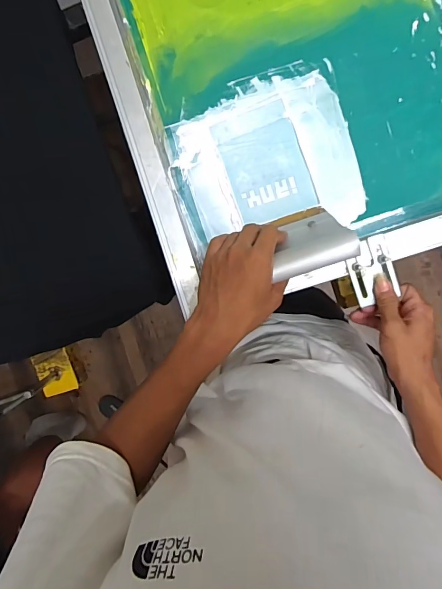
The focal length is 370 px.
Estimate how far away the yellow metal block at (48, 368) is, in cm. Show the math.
Edge pixels: (48, 351), (62, 394)
Real size ≈ 7.0 cm
Size in the image = sqrt((62 - 48)^2 + (394 - 351)^2) = 45 px
Depth = focal length * real size / size in the image = 370 * 7.0 / 45 = 57.6 cm
